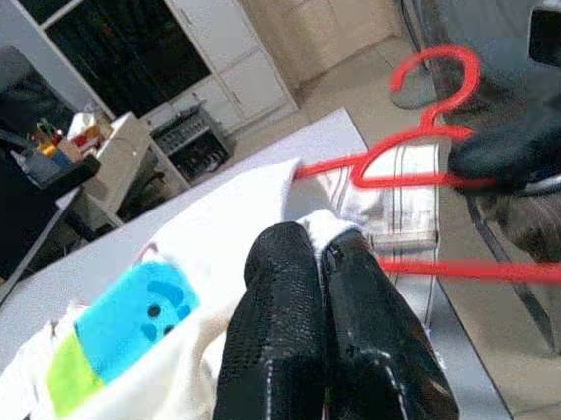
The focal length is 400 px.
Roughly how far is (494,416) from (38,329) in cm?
57.3

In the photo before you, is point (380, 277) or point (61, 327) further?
point (61, 327)

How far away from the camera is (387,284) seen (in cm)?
6.9

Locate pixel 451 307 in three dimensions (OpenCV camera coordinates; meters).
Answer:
(0.113, 0.064, 0.265)

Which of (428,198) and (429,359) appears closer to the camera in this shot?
(429,359)

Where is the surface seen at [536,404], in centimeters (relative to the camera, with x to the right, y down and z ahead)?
(50.7, 38.6, 79.6)

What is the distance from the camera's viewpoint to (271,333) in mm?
60

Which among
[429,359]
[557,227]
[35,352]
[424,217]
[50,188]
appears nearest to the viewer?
[429,359]

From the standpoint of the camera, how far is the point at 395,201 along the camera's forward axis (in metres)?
0.31

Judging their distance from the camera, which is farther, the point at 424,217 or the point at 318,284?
the point at 424,217

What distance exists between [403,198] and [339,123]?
10.47 inches

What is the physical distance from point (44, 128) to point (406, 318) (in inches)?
51.39

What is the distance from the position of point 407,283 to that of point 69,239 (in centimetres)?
93.4

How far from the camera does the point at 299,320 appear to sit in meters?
0.06

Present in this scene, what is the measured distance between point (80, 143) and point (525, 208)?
3.936ft

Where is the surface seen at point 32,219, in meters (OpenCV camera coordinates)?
(-0.553, 0.022, 0.888)

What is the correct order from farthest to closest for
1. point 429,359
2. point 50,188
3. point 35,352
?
point 50,188 > point 35,352 > point 429,359

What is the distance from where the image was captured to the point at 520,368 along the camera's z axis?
0.84 m

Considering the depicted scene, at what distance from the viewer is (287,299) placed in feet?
0.21

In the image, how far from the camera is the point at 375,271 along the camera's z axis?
7.3cm

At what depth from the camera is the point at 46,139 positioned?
1122 mm

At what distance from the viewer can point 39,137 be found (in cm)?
113.1

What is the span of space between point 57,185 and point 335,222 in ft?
3.58
